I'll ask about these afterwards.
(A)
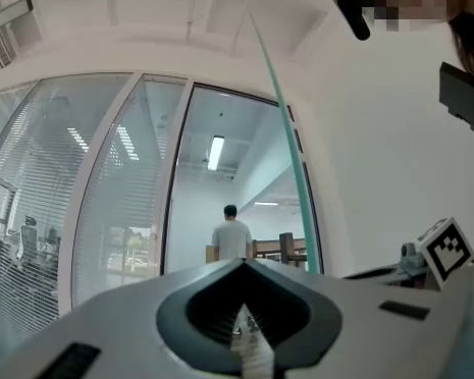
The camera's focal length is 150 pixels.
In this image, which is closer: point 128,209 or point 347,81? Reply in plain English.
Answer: Point 128,209 is nearer the lens.
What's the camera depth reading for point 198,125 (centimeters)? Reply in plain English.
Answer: I'd estimate 321.4 cm.
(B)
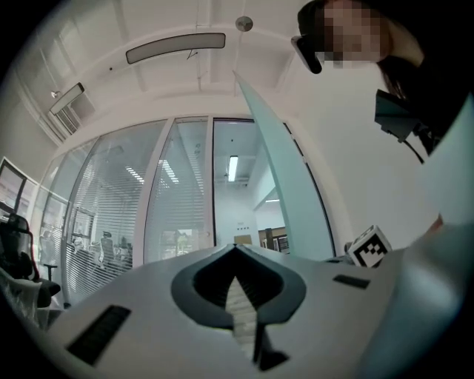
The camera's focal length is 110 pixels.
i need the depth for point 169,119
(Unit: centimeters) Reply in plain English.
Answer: 100.9 cm from the camera.
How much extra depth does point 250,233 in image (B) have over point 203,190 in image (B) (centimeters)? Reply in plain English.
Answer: I'd say 338.5 cm.
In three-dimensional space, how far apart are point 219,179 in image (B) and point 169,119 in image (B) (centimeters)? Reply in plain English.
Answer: Around 357.4 cm.
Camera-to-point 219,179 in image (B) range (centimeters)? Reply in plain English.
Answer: Around 456.3 cm.
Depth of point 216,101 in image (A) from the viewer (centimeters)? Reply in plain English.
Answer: About 268.9 cm from the camera.
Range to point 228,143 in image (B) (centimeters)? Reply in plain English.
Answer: About 312.8 cm.
